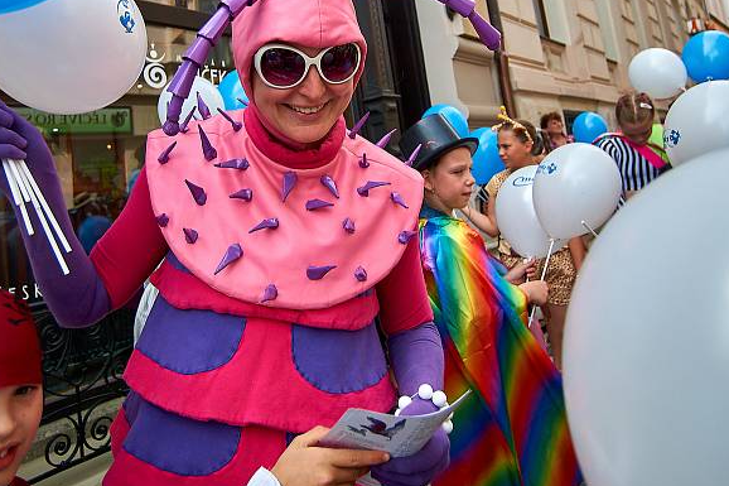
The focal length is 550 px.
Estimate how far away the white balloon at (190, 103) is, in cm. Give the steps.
Endpoints: (156, 108), (219, 92)
Actual size ≈ 31.0 cm
Apparent size = √((219 − 156)² + (108 − 92)²) = 65 px
Distance from the camera = focal length × actual size ÷ apparent size = 550 × 31.0 ÷ 65 = 262.3 cm
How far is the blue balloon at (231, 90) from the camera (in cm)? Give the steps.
Endpoints: (227, 72), (241, 109)
Actual size ≈ 19.2 cm
Apparent size = √((241 − 227)² + (109 − 72)²) = 40 px
Distance from the camera = focal length × actual size ÷ apparent size = 550 × 19.2 ÷ 40 = 264.0 cm
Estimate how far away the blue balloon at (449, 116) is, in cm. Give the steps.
Endpoints: (425, 111), (470, 133)
Actual size ≈ 33.1 cm
Apparent size = √((470 − 425)² + (133 − 111)²) = 50 px
Distance from the camera = focal length × actual size ÷ apparent size = 550 × 33.1 ÷ 50 = 364.1 cm
